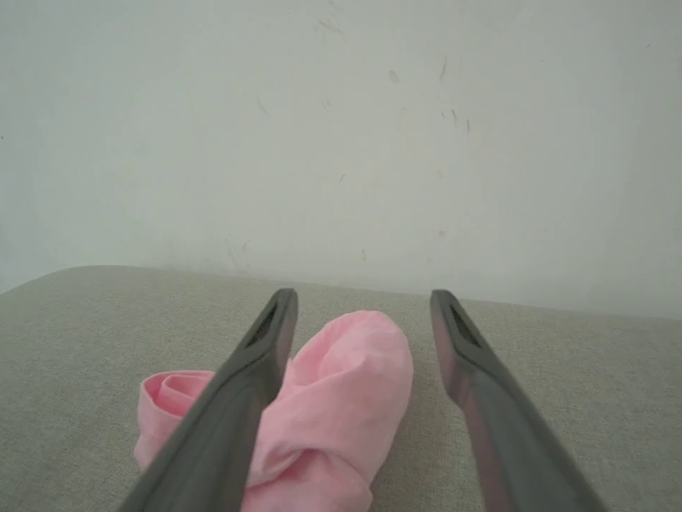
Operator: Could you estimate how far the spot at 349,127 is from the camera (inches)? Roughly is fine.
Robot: 19
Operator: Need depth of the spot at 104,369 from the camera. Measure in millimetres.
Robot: 324
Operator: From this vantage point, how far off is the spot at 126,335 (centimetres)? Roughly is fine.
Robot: 37
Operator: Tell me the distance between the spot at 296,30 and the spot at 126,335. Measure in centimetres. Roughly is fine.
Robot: 42
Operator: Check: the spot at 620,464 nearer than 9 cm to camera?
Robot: No.
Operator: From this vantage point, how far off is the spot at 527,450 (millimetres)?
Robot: 59
